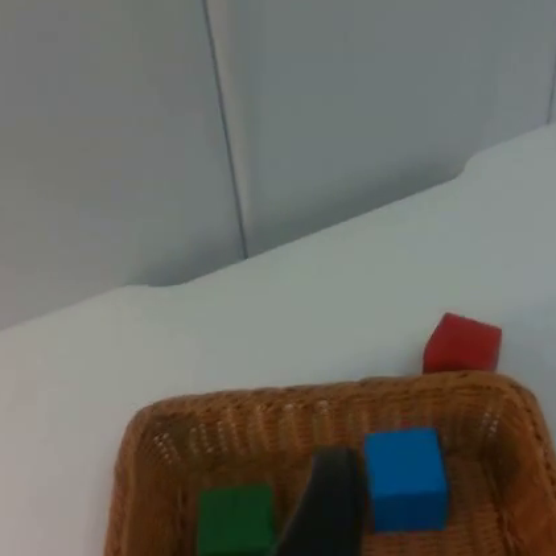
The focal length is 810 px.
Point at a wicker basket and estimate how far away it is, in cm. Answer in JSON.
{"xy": [515, 527], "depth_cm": 55.0}
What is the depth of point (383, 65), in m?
0.789
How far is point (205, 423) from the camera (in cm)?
59.2
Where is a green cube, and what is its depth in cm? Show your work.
Location: (235, 528)
Edges: (198, 532), (274, 532)
Size in pixels = 274 − 198 = 76 px
Actual size ≈ 4.7 cm
Depth = focal length × actual size ÷ size in pixels = 810 × 4.7 ÷ 76 = 50.1 cm
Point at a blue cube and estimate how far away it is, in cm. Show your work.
Location: (406, 476)
Edges: (401, 431), (413, 529)
Size in pixels = √((413 − 401)² + (529 − 431)²) = 99 px
Actual size ≈ 6.6 cm
Depth = focal length × actual size ÷ size in pixels = 810 × 6.6 ÷ 99 = 54.0 cm
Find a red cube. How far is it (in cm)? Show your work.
Location: (462, 344)
Edges: (427, 343), (499, 343)
Size in pixels = 499 − 427 = 72 px
Actual size ≈ 5.6 cm
Depth = focal length × actual size ÷ size in pixels = 810 × 5.6 ÷ 72 = 63.0 cm
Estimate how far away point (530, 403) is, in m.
0.563
